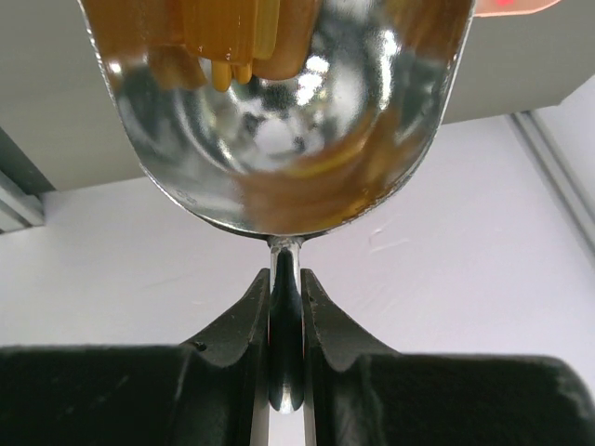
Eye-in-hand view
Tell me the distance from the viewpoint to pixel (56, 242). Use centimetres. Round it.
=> 42
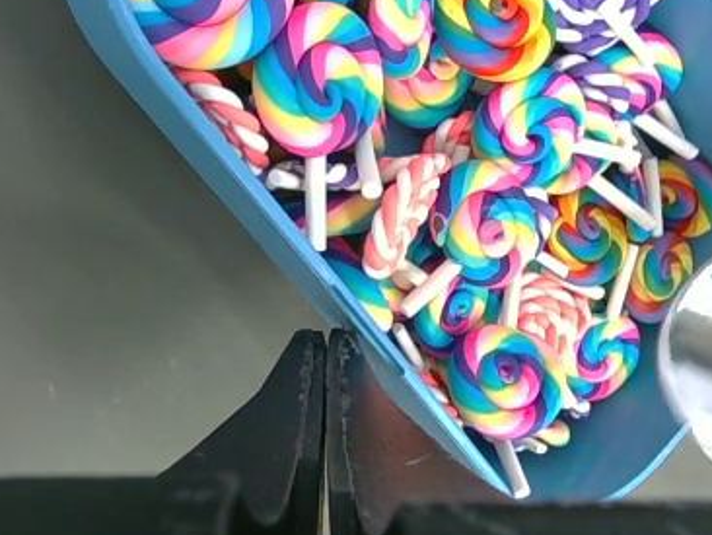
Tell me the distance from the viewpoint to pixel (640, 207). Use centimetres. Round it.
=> 19
